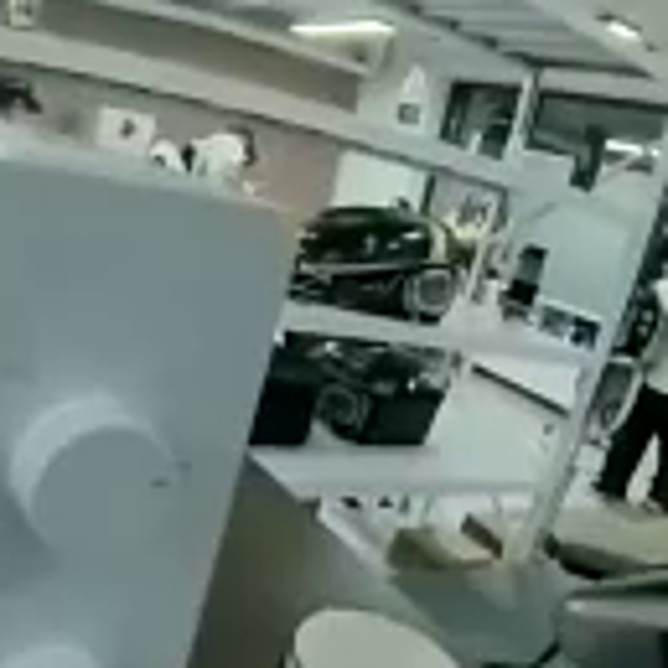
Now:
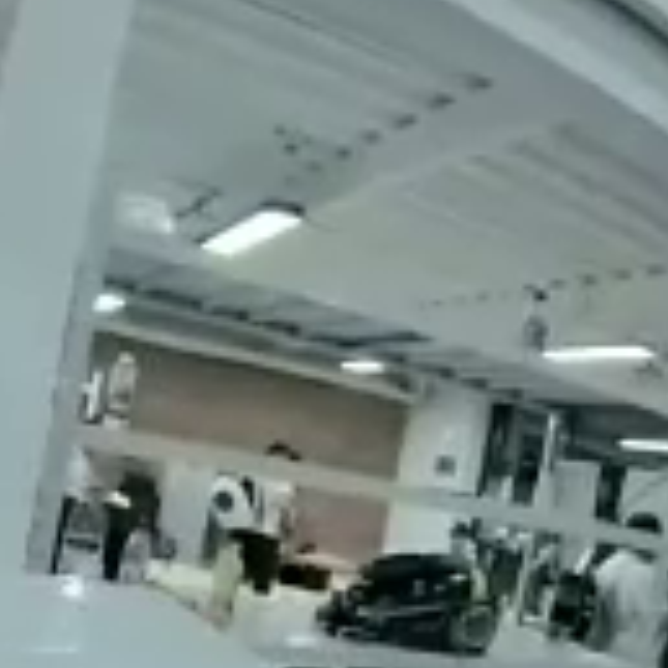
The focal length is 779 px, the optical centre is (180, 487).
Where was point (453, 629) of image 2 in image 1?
[406, 291]
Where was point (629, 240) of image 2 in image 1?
out of view
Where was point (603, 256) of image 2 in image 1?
out of view
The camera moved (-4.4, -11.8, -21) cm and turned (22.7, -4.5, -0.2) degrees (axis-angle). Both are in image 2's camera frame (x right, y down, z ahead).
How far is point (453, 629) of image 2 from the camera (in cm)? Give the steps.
Same point in image 1: (406, 291)
Lens distortion: too large to triangulate
Estimated depth ~ 192.3 cm
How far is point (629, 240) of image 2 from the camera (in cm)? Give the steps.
Same point in image 1: out of view, so can't triangulate
Estimated depth ~ 337.6 cm
